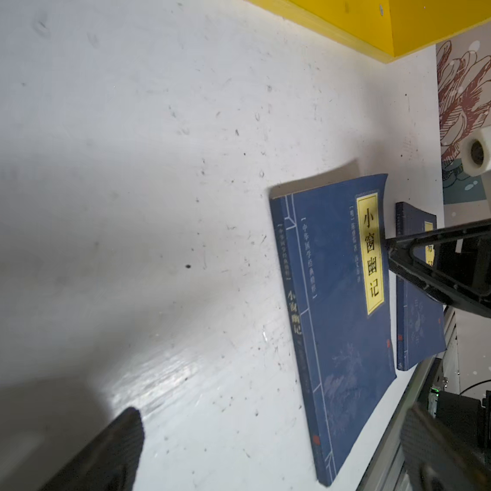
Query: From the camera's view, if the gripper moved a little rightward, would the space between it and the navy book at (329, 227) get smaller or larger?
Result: smaller
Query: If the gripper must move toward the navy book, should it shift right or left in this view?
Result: right
